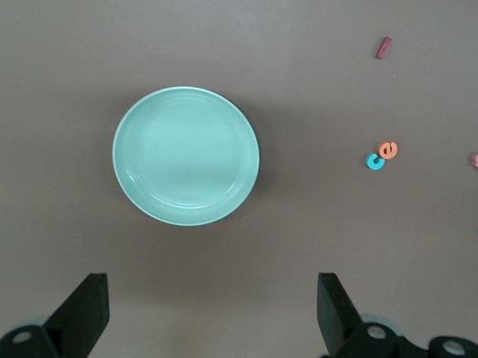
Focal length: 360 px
Q: lateral offset of the pale mint-green round plate @ (188,154) from the end effector's fingertips. No need to be exact. Spell it out. Answer: Left: six centimetres.
What depth does the camera see the pale mint-green round plate @ (188,154) at? No need to be exact. Spell it out. Answer: Fifty centimetres.
In the end effector frame, what up/down move lines me up with the pale mint-green round plate @ (188,154)? No need to be exact. Spell it out. Answer: Up: two centimetres.
